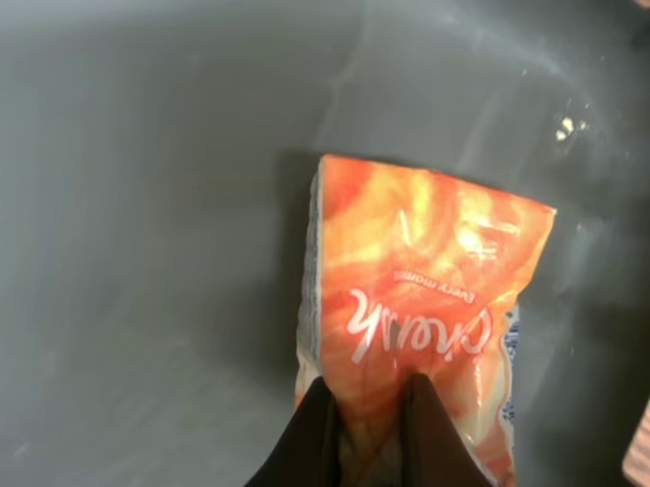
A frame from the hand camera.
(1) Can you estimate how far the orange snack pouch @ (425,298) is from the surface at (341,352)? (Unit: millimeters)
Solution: 19
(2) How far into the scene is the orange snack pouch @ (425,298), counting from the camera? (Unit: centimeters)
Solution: 8.5
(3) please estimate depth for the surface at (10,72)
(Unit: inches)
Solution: 4.5
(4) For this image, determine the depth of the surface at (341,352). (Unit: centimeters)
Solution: 8.1
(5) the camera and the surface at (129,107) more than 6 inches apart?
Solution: No.
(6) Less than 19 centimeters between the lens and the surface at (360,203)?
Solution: Yes.
